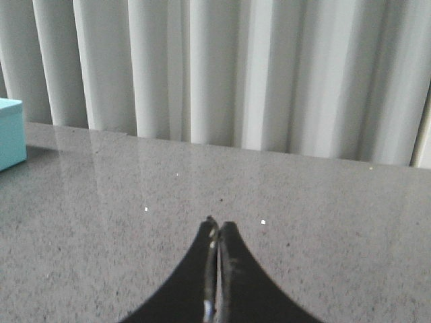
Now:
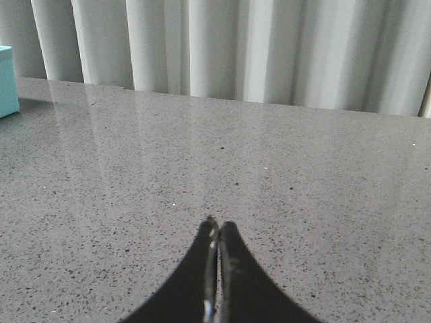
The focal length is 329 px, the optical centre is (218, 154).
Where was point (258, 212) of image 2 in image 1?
hidden
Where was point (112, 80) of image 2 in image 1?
[116, 126]
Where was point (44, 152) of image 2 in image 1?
[50, 205]
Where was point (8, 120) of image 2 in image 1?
[15, 170]
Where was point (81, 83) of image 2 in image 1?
[86, 129]
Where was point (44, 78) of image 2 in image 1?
[50, 123]
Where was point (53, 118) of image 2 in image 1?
[58, 168]
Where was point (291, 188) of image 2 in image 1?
[288, 245]
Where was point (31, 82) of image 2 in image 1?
[38, 128]
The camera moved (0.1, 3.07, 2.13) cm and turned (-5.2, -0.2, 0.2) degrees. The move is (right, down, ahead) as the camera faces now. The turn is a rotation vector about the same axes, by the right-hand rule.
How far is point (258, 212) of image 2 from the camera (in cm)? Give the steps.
Match in image 1: hidden, so can't triangulate
Estimated depth: about 32.2 cm
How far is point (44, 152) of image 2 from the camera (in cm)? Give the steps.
Match in image 1: (50, 205)
Lens distortion: small
With the camera's turn undone = (50, 205) rotated by (5.2, 0.2, -0.2) degrees = (53, 175)
Shift in y = 175 - 152 = 23 px
Pixels from centre = 175 - 154 = 21 px
Depth = (focal length * move down - pixels from centre * move ahead) / shift = (329 * 3.07 - 21 * 2.13) / 23 = (1010.03 - 44.73) / 23 = 965.3 / 23 = 42.0 cm
